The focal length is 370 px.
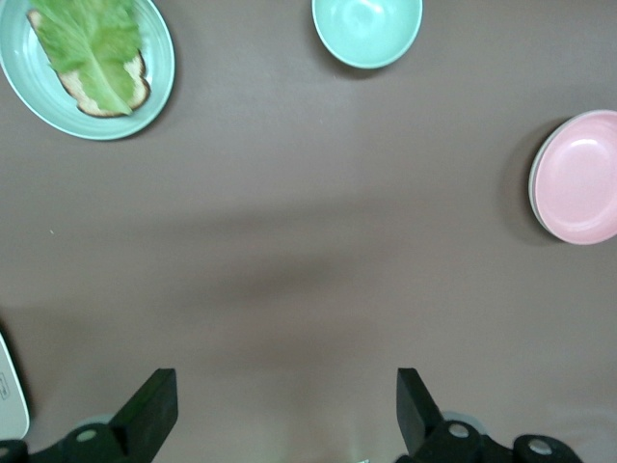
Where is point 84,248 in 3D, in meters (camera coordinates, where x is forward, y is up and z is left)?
(0.528, -0.018, 0.324)

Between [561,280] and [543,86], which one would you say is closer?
[543,86]

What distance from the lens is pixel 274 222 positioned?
0.55 meters

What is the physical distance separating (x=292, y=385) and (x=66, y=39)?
1.883 feet

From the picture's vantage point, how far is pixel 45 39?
435mm

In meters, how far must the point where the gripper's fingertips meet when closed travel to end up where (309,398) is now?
0.51

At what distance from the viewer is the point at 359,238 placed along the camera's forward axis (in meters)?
0.57

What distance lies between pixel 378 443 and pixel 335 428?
0.09 m

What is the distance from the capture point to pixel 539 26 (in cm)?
51.9

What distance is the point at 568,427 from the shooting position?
705 mm

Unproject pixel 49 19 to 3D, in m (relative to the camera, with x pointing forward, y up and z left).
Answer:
(0.429, 0.249, 0.302)

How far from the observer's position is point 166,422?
14.1 centimetres

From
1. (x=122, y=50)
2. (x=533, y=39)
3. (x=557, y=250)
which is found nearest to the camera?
(x=122, y=50)

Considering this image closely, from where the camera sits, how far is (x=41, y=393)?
57.6cm

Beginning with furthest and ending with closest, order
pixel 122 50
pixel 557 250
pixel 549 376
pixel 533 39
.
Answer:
pixel 549 376
pixel 557 250
pixel 533 39
pixel 122 50

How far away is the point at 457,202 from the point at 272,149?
29.0cm

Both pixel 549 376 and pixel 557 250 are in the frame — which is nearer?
pixel 557 250

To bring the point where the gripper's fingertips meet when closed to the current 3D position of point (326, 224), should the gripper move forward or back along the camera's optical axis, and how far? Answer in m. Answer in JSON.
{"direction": "forward", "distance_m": 0.392}

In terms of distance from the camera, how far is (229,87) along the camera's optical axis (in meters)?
0.50

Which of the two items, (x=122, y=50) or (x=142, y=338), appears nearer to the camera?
(x=122, y=50)

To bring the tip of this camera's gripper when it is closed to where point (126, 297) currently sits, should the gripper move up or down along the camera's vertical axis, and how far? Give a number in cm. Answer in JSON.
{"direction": "down", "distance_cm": 3.0}

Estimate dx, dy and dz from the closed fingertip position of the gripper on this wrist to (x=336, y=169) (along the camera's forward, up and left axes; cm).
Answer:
(37.4, 15.8, -4.7)

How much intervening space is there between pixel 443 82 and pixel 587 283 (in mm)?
425

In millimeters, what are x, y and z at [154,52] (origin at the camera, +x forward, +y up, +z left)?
(472, 233, 200)

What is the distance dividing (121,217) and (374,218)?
0.36 metres

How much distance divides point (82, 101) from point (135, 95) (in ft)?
0.22

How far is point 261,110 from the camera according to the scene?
1.668 ft
